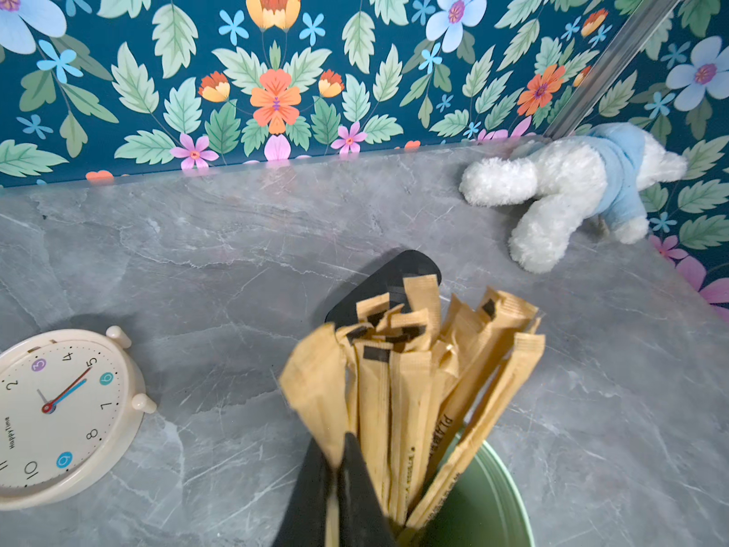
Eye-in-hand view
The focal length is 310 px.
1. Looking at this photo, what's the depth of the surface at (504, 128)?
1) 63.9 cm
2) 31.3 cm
1
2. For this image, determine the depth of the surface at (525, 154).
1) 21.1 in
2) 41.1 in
1
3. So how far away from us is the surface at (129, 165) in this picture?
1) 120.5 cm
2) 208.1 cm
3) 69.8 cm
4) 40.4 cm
4
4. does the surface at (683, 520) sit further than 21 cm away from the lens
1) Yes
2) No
1
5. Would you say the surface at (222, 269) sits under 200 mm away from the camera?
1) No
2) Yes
1
